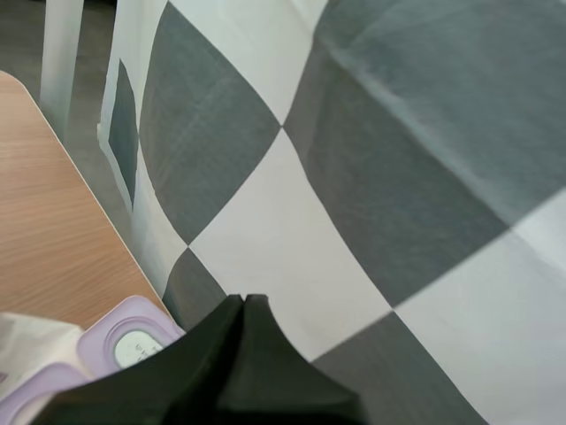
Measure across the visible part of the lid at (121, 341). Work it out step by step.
Physical size ~ 7.0 cm
Edge pixels: (87, 367), (162, 311)
Size in pixels = sqrt((162 - 87)**2 + (367 - 311)**2) = 94 px
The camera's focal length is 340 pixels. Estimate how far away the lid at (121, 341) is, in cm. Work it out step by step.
Distance from the camera = focal length * physical size / size in pixels = 340 * 7.0 / 94 = 25.3 cm
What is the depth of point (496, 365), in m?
0.175
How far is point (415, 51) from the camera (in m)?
0.172
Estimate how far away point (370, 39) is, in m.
0.185
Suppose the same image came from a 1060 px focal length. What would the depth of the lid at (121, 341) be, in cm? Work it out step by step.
Distance from the camera = focal length * physical size / size in pixels = 1060 * 7.0 / 94 = 78.9 cm
